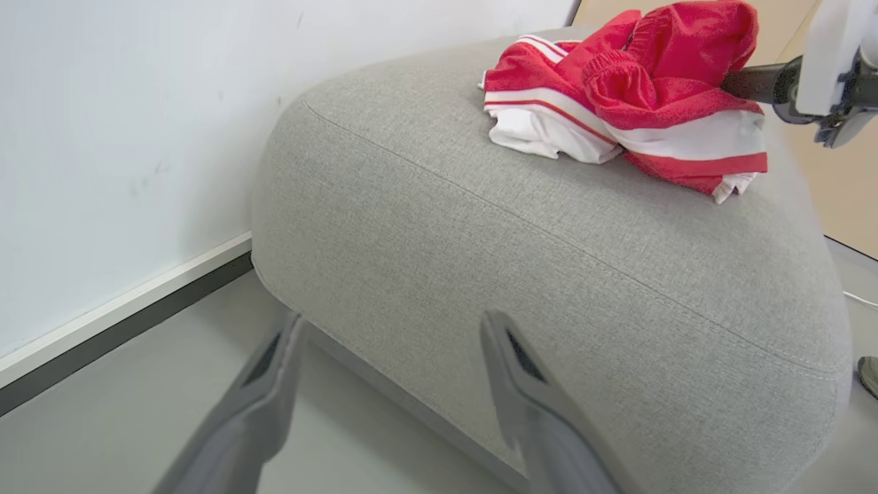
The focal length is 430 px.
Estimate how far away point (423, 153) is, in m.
0.375
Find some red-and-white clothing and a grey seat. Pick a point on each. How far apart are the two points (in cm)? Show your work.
Red-and-white clothing: at (631, 85), depth ≈ 32.6 cm
Grey seat: at (569, 246), depth ≈ 32.7 cm
Gap in the image plane ≈ 13.3 cm
Depth gap = 32.7 - 32.6 = 0.1 cm
Distance = sqrt(gap in the image plane^2 + depth gap^2) = sqrt(13.3^2 + 0.1^2) = 13.3 cm
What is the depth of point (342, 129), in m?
0.399
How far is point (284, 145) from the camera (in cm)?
42.9
